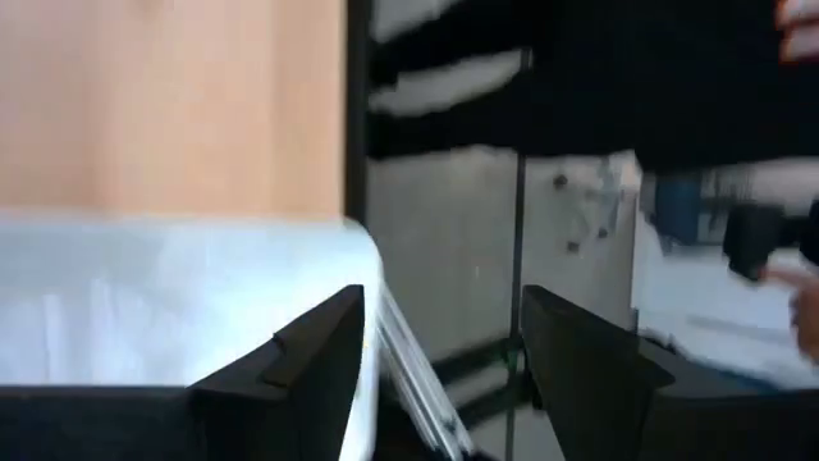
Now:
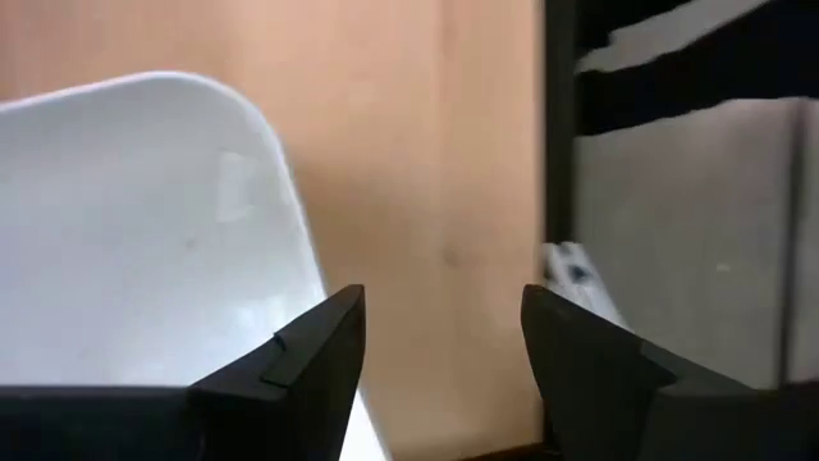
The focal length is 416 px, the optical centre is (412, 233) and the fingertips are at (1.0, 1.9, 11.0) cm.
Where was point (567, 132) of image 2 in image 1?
[361, 151]
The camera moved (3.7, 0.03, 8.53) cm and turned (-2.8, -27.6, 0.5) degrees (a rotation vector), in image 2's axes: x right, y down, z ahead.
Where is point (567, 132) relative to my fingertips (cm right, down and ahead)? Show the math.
Match in image 1: (361, 151)
Lens distortion: small
With the camera's turn undone = (361, 151) rotated by (2.8, 27.6, -0.5) degrees = (568, 123)
Shift in y = 123 − 132 = -9 px, too small to triangulate
Estimated depth ≈ 21.3 cm
Right of the camera = (x − centre x) × depth ÷ focal length = (567 − 412) × 21.3 ÷ 416 = 7.9 cm
Down from the camera = (y − centre y) × depth ÷ focal length = (132 − 233) × 21.3 ÷ 416 = -5.2 cm
Offset = (right, down, depth) − fingertips = (7.9, -5.2, 21.3) − (1.0, 1.9, 11.0) = (6.9, -7.1, 10.3) cm
Would closing now pinch that exact spot? no
